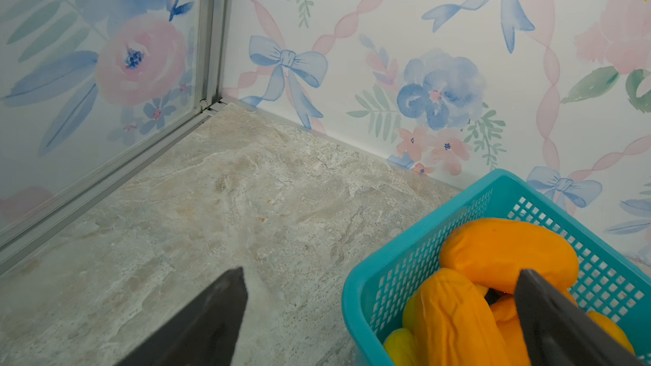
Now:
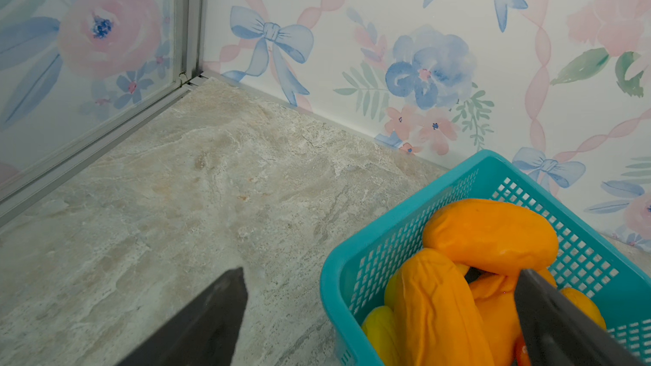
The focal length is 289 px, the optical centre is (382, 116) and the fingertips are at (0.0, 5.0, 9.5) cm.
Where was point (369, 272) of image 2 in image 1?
[388, 293]
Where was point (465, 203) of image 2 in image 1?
[481, 222]
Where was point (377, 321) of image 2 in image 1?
[396, 344]
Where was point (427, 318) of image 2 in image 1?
[448, 339]
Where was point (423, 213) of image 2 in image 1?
[439, 233]
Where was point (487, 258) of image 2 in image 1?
[506, 278]
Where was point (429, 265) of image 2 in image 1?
[448, 284]
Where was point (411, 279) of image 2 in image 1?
[430, 299]
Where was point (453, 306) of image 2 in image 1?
[474, 327]
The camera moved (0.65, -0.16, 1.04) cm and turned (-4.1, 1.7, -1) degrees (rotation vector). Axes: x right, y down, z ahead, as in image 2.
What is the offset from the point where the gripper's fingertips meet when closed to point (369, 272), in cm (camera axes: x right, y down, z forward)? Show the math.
Match in image 1: (388, 293)
Lens distortion: small
Without the rotation = (388, 293) rotated by (4.1, -1.7, 1) degrees = (377, 266)
Parallax in x = 377 - 369 = 8 px, too small to triangulate
Estimated depth ≈ 26.6 cm
Right of the camera ≈ -1.1 cm
Down from the camera ≈ 13.4 cm
Offset = (right, down, depth) - fingertips = (-1.1, 13.4, 26.6) - (0.0, 5.0, 9.5) = (-1.1, 8.4, 17.1) cm
Between the fingers? no
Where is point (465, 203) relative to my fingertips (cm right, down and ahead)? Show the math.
Match in image 1: (481, 222)
Lens distortion: small
Without the rotation = (481, 222) rotated by (4.1, -1.7, 1) degrees = (468, 200)
Parallax in x = 468 - 465 = 3 px, too small to triangulate
Estimated depth ≈ 32.8 cm
Right of the camera ≈ 9.5 cm
Down from the camera ≈ 9.2 cm
Offset = (right, down, depth) - fingertips = (9.5, 9.2, 32.8) - (0.0, 5.0, 9.5) = (9.5, 4.2, 23.3) cm
Between the fingers? no
